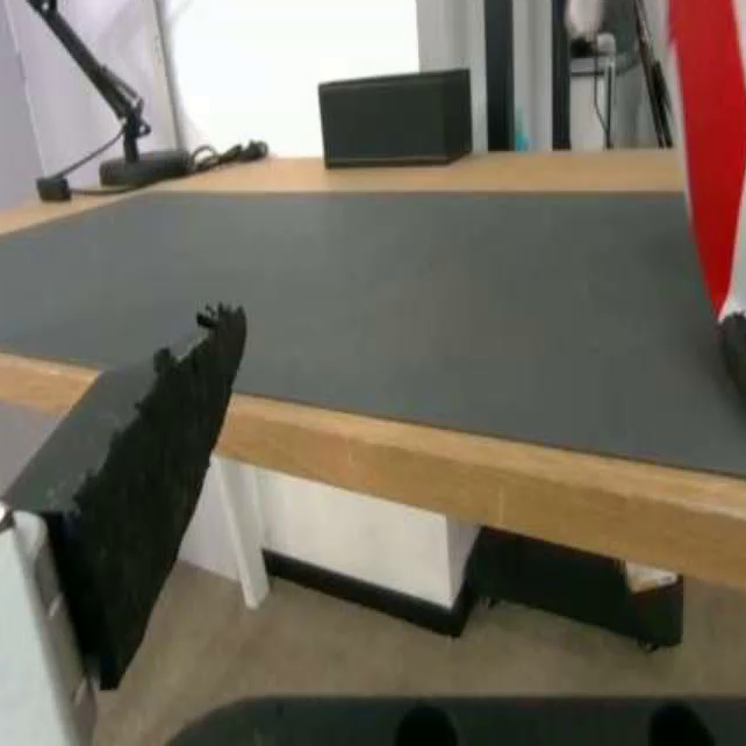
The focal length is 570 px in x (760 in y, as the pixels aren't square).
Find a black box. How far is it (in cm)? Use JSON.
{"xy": [395, 120], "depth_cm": 81.8}
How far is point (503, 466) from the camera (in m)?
0.239
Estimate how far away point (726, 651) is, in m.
1.129
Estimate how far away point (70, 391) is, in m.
0.354
